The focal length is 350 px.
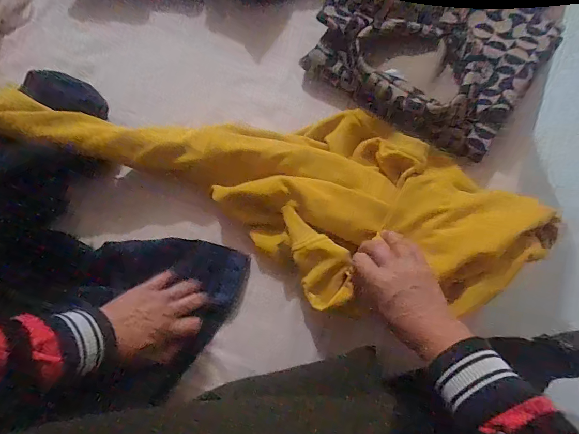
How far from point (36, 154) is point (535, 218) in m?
0.683

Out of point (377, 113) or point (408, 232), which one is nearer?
point (408, 232)

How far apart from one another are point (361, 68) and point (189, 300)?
16.80 inches

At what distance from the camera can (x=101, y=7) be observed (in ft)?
2.176

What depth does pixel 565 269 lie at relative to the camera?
117.1cm

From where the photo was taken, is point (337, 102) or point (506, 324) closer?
point (337, 102)

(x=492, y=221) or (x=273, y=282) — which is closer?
(x=492, y=221)

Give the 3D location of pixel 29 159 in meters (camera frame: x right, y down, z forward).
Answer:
(-0.361, -0.080, 0.483)

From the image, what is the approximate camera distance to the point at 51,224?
515mm

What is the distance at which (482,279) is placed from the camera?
1.462 ft

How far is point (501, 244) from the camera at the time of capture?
0.447 meters

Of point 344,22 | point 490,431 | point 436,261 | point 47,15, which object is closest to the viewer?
point 490,431

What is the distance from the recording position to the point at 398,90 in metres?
0.534

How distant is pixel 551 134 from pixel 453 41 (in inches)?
42.70

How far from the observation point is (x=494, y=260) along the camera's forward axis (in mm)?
443

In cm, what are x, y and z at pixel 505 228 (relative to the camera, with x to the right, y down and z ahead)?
(27.6, 1.5, 46.0)

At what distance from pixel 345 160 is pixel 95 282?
412mm

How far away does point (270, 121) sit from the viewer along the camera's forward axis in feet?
1.958

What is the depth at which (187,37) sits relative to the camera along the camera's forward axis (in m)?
0.655

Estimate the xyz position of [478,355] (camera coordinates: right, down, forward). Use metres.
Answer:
(0.182, 0.134, 0.345)

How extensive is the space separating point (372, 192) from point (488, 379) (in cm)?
27.2

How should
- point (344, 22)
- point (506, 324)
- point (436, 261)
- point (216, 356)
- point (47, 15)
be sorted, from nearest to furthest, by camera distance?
point (436, 261), point (216, 356), point (344, 22), point (47, 15), point (506, 324)

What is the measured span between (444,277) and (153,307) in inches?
14.50
